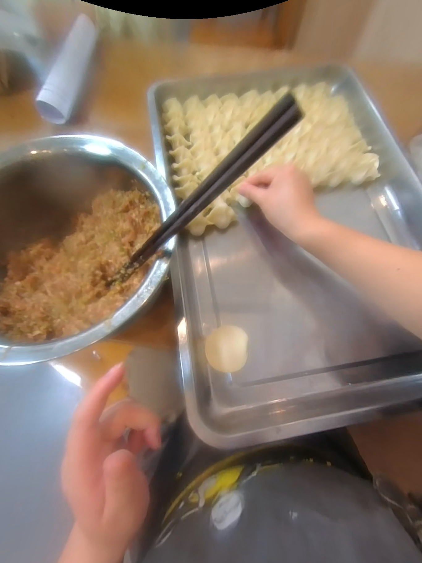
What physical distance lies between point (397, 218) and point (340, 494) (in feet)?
1.275

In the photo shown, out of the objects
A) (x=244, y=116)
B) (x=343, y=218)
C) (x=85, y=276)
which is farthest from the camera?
(x=244, y=116)

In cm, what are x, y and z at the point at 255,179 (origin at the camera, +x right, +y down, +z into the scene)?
(6.8, -15.4, 36.3)

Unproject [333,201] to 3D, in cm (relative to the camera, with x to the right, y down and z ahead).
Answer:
(22.9, -15.0, 45.0)

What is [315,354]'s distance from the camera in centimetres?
34.0

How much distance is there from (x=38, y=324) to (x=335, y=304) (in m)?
0.379

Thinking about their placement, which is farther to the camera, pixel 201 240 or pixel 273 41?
pixel 273 41

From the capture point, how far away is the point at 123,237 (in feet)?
0.962

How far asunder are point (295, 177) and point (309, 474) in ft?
1.114

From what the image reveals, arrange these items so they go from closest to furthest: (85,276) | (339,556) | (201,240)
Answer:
(339,556)
(85,276)
(201,240)

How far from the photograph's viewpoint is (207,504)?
0.241 metres

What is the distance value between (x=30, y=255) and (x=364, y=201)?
1.719ft

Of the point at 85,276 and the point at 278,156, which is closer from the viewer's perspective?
the point at 85,276

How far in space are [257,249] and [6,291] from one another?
0.338m

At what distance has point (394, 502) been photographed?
7.43 inches

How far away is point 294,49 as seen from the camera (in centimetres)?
151.3

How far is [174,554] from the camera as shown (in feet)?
0.668

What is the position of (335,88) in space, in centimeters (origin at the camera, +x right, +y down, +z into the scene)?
(26.2, -40.6, 50.7)

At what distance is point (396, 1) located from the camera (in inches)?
41.13

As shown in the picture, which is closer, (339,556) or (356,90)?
(339,556)

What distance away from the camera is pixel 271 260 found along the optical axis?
386 mm

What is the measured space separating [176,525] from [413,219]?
509 mm

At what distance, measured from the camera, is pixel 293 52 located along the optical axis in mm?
1519
